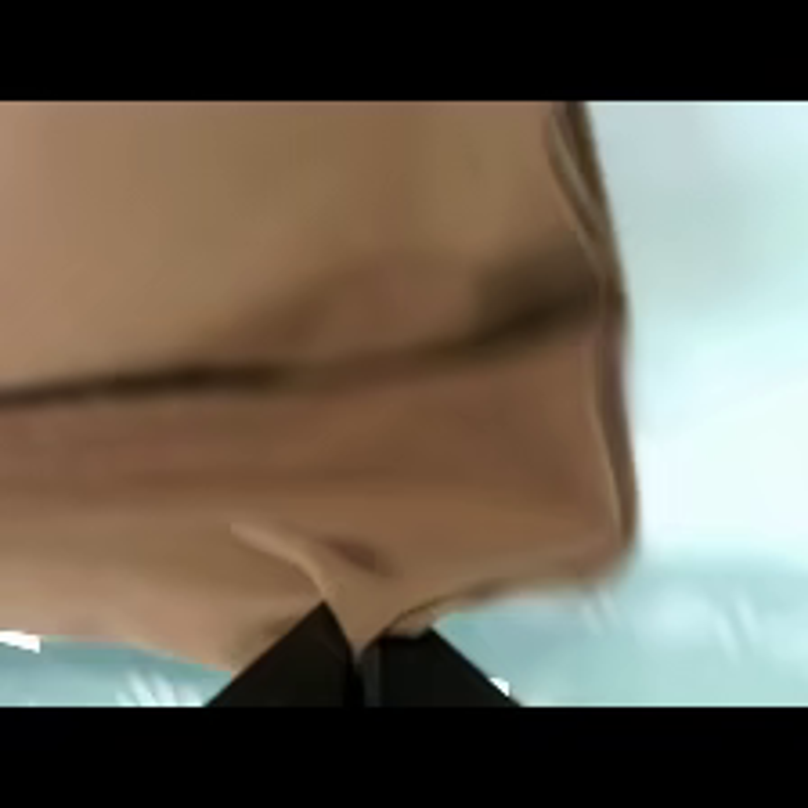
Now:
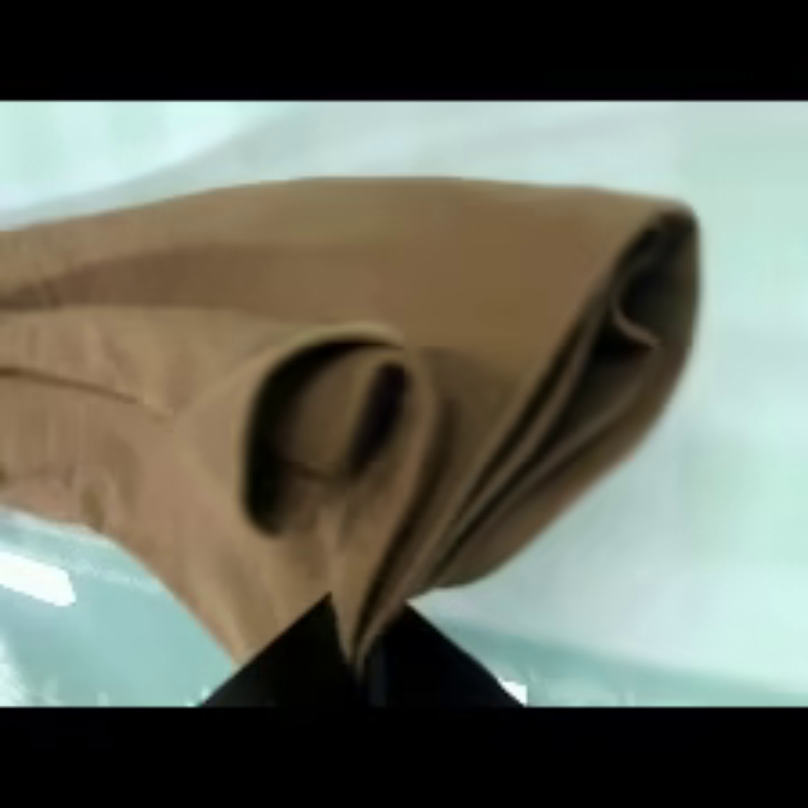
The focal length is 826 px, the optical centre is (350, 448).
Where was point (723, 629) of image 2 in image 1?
[683, 455]
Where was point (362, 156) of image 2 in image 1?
out of view
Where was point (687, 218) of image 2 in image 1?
out of view
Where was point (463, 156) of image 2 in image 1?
out of view
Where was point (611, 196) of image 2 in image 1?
out of view
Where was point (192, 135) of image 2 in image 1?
out of view
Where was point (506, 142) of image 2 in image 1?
out of view
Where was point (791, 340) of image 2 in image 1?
out of view
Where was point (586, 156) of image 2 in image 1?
out of view
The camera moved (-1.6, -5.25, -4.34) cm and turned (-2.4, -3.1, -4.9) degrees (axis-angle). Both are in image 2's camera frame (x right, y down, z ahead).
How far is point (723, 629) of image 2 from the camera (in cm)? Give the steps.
In image 1: (683, 455)
Lens distortion: small
Without the rotation = (683, 455) rotated by (2.4, 3.1, 4.9) degrees = (736, 451)
Parallax in y = 451 − 629 = -178 px
Pixels from centre = 451 − 448 = 3 px
Depth = (focal length × move down − pixels from centre × move ahead) ÷ parallax = (826 × (-5.25) − 3 × (-4.34)) ÷ (-178) = (-4336.5 − (-13.02)) ÷ (-178) = -4323.48 ÷ (-178) = 24.3 cm
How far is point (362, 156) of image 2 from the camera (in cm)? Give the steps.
In image 1: out of view, so can't triangulate
Depth ≈ 26.7 cm
